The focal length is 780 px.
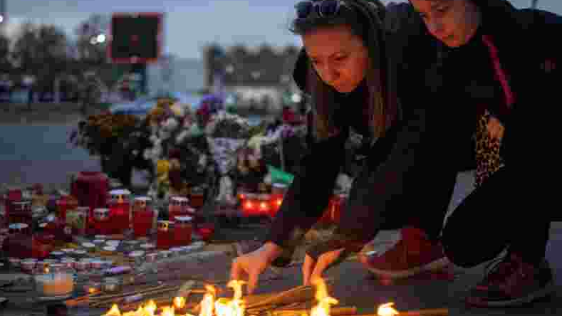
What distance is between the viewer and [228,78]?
70342 millimetres

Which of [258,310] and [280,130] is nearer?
[258,310]

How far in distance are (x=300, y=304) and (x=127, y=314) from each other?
706 millimetres

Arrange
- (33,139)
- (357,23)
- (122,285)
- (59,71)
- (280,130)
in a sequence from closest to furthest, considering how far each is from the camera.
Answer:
1. (357,23)
2. (122,285)
3. (280,130)
4. (33,139)
5. (59,71)

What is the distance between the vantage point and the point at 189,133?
667cm

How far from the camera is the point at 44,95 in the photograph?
48895mm

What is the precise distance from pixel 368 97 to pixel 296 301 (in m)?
0.90

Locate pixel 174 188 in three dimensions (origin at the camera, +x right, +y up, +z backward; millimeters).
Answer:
(-917, -262, -6762)

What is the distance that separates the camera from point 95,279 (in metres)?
4.05

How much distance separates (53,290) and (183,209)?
1.90m

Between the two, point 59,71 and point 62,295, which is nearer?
point 62,295

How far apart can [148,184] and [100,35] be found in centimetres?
2056

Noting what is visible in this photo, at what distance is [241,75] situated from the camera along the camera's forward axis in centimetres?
7179

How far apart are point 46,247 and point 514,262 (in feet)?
8.81

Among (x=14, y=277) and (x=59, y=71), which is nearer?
(x=14, y=277)

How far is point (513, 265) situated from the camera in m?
3.35

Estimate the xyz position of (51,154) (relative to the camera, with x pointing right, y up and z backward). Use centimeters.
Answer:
(-385, 7, -1310)

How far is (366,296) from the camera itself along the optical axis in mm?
3574

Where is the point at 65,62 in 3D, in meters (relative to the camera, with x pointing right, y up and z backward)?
(-14.51, 6.42, -52.72)

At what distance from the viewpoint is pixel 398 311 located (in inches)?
128

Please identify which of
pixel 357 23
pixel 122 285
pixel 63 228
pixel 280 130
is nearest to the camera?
pixel 357 23

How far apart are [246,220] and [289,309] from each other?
276cm

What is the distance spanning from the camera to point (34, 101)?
4521 cm
